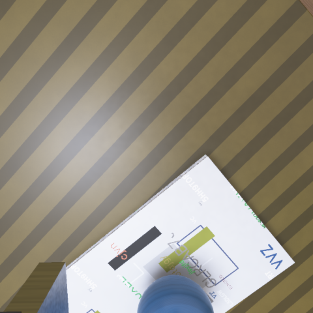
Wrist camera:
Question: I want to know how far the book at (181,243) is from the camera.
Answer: 26 cm

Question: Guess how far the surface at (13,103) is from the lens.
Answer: 24 cm

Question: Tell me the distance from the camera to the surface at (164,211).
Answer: 25 cm

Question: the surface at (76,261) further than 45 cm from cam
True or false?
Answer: False

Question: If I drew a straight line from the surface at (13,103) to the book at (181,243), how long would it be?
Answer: 20 cm

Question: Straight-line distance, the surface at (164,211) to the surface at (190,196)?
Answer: 3 cm

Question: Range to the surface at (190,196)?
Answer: 25 cm

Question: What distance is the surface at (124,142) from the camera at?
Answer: 25 cm

